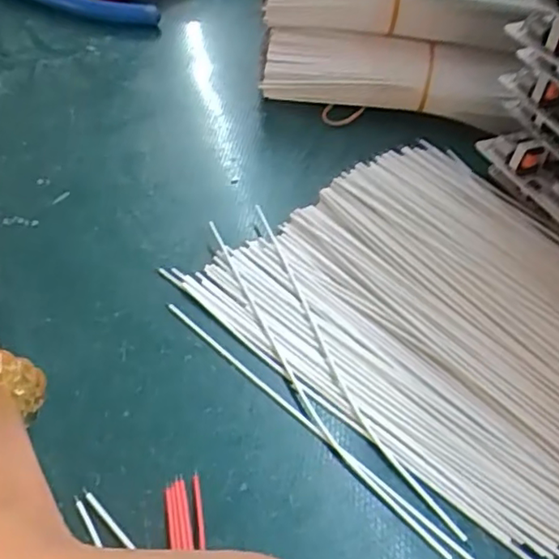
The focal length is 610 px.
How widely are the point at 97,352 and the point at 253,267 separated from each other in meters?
0.062

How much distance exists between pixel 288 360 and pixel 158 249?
0.225ft

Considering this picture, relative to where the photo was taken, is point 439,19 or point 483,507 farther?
point 439,19

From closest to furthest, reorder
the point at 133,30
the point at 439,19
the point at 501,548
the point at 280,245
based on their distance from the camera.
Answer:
the point at 501,548 → the point at 280,245 → the point at 439,19 → the point at 133,30

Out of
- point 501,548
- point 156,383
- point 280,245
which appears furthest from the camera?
point 280,245

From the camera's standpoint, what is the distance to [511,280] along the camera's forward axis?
21.2 cm

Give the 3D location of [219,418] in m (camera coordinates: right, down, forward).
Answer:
(-0.018, 0.042, 0.188)

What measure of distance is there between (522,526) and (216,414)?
9.3cm

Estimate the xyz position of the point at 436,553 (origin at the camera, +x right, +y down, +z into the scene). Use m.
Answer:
(0.042, 0.074, 0.166)

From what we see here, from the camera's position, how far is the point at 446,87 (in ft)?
0.908

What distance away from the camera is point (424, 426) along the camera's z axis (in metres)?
0.189

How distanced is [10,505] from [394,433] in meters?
0.109

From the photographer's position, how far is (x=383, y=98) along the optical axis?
11.34 inches

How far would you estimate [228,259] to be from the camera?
22.7 centimetres

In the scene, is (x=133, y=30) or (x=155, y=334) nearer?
(x=155, y=334)

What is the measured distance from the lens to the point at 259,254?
23.0cm

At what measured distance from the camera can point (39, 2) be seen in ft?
1.152

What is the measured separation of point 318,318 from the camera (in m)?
0.213

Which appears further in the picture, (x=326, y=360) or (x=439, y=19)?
(x=439, y=19)

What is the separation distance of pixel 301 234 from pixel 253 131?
70 mm

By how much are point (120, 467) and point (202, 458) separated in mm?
24

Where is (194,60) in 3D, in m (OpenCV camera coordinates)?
(-0.043, -0.110, 0.307)

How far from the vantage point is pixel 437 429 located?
18.9cm
